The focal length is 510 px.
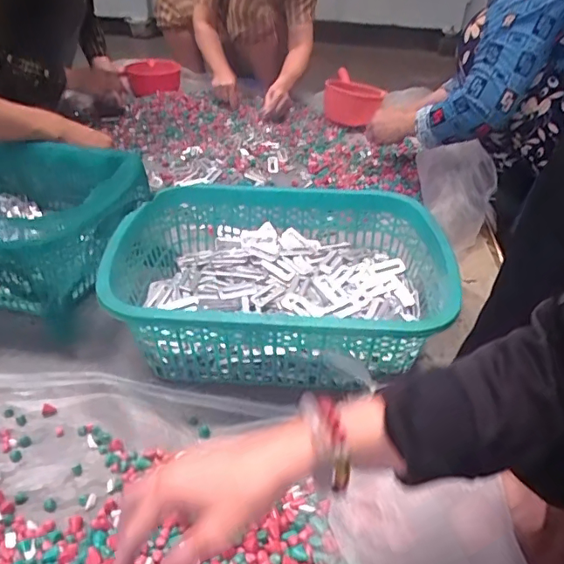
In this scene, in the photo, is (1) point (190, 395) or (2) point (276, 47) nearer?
(1) point (190, 395)

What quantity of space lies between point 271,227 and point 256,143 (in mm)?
636

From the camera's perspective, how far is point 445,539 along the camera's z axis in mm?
483

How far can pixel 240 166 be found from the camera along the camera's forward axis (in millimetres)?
1307

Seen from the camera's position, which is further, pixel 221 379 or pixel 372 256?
pixel 372 256

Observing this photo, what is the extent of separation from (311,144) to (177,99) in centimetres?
50.7

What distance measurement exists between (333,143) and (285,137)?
5.74 inches

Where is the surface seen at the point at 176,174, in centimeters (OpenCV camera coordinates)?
(-26.2, -26.9, 128.1)

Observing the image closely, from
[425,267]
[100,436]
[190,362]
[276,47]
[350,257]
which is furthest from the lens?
[276,47]

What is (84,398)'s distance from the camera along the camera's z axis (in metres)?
0.67

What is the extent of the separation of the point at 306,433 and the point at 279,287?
1.525ft

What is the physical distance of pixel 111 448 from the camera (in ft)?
2.02

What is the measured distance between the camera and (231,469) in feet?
1.08

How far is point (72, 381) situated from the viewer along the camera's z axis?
0.69m

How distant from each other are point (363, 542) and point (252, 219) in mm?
563

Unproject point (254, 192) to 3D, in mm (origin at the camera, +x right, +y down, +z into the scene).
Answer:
(-46, -150, 859)

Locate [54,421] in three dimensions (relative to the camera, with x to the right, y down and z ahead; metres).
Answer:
(-0.288, 0.176, 0.650)

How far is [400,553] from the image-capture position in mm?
489

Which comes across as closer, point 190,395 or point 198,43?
point 190,395

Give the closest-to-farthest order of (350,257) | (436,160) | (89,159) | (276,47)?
1. (350,257)
2. (89,159)
3. (436,160)
4. (276,47)

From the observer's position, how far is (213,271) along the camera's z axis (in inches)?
32.96

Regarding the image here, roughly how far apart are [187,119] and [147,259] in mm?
906

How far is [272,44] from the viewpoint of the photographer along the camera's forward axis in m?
1.90
